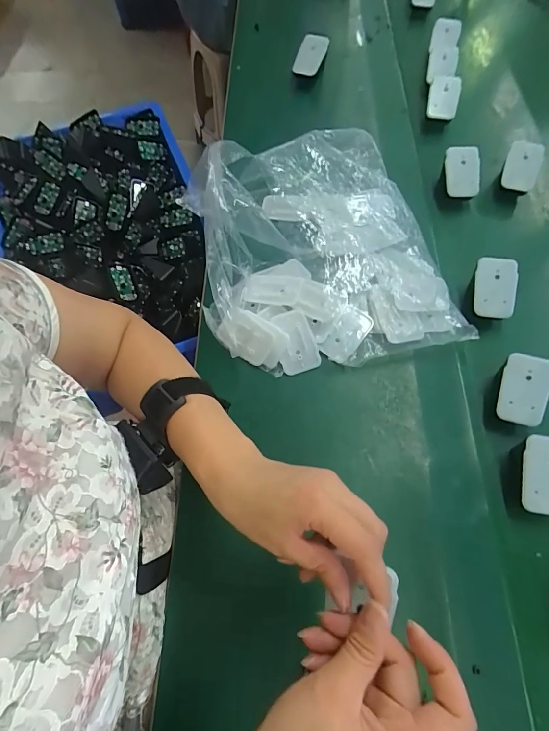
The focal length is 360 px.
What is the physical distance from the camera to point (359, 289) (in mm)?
380

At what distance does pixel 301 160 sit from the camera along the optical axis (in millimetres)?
437

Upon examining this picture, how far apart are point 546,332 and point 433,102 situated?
375 millimetres

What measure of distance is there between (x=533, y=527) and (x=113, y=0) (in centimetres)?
250.7

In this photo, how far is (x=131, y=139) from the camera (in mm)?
731

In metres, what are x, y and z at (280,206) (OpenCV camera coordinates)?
(0.007, -0.211, 0.510)

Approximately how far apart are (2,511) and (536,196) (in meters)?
0.64

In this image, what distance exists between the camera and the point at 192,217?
672mm

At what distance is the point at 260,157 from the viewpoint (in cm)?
43.2

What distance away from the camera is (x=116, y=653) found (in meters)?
0.18

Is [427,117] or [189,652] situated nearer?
[189,652]

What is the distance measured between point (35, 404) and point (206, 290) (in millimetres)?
241

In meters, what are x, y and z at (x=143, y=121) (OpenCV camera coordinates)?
(-0.260, -0.476, 0.754)

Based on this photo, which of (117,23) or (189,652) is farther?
(117,23)

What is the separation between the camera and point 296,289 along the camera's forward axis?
0.43m

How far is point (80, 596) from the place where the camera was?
0.572ft

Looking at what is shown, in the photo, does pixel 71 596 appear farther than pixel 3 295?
No

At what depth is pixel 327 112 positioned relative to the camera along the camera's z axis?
816mm

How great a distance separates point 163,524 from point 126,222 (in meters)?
0.56

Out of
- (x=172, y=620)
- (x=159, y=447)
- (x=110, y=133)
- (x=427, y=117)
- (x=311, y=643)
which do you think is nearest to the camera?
(x=311, y=643)

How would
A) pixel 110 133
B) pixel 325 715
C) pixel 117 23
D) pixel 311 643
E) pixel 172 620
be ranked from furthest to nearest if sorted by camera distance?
pixel 117 23
pixel 110 133
pixel 172 620
pixel 311 643
pixel 325 715

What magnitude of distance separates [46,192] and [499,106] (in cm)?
94.4

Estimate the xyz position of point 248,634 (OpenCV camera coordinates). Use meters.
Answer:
(-0.024, 0.245, 0.305)
